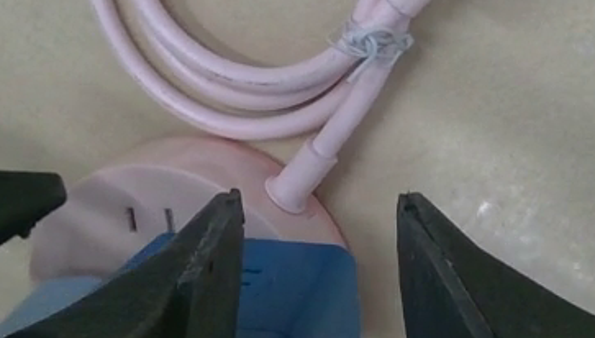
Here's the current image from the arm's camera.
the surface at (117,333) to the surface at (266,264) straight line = 9.1 cm
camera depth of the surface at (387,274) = 21.8 cm
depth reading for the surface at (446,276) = 10.1 cm
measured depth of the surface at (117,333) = 8.2 cm
